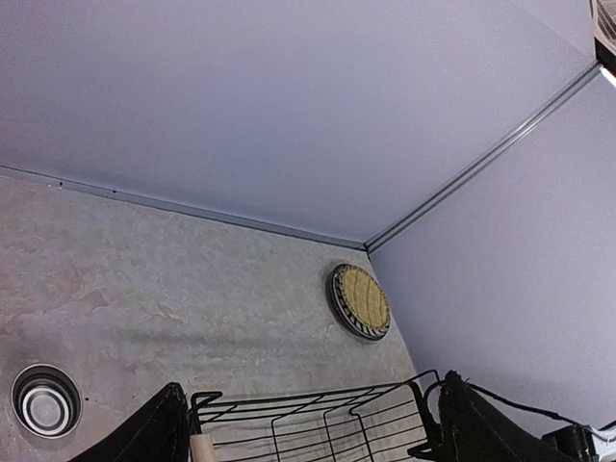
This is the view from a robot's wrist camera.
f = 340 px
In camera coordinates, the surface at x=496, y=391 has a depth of 75 cm.
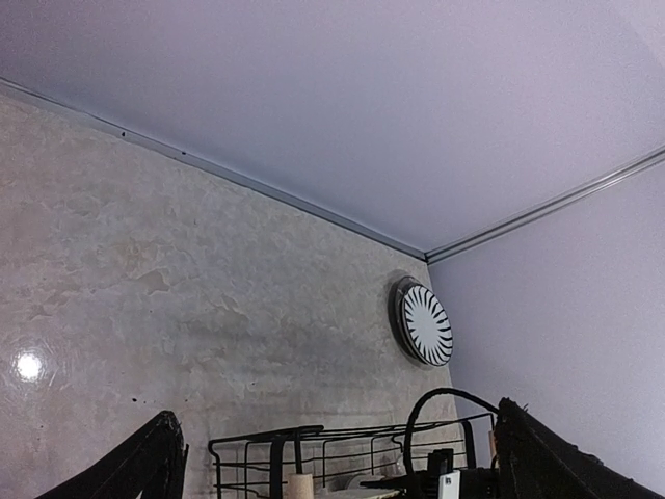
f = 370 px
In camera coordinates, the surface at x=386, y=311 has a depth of 77 cm.
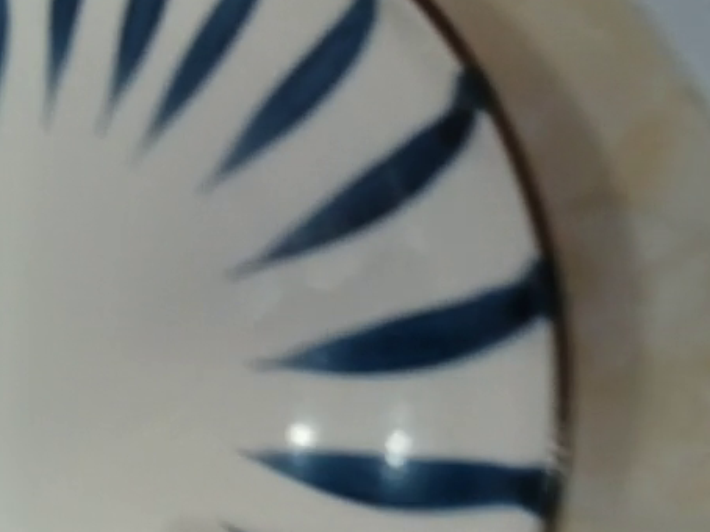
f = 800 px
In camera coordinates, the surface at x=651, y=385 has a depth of 14 cm.
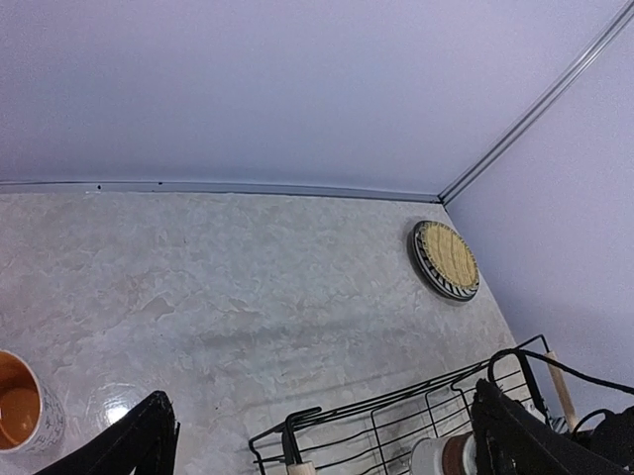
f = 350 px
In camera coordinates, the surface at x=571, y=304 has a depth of 71 cm.
